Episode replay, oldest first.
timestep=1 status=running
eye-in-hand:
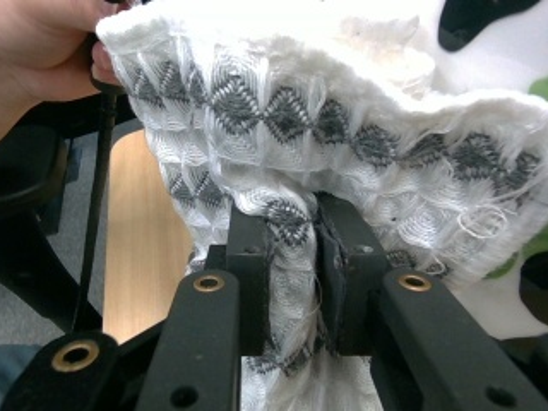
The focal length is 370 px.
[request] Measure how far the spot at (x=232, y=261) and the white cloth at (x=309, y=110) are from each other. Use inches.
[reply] 1.5in
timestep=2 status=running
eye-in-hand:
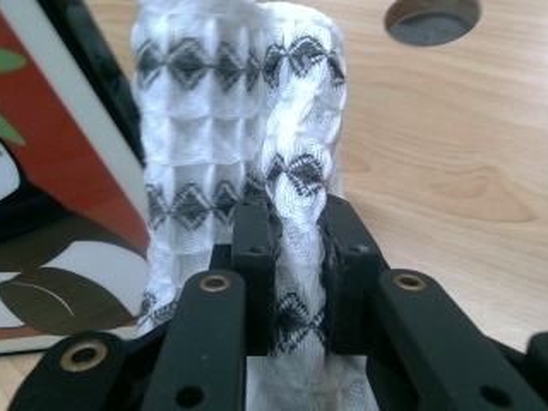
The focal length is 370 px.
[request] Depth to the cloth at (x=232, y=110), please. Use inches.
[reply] 3.3in
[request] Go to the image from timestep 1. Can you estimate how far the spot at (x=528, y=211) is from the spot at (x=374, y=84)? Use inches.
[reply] 2.0in
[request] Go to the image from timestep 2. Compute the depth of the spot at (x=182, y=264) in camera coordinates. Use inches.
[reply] 3.6in
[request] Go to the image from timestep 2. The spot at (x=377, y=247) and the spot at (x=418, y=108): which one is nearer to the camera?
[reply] the spot at (x=377, y=247)
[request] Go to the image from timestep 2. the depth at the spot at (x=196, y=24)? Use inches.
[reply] 3.0in
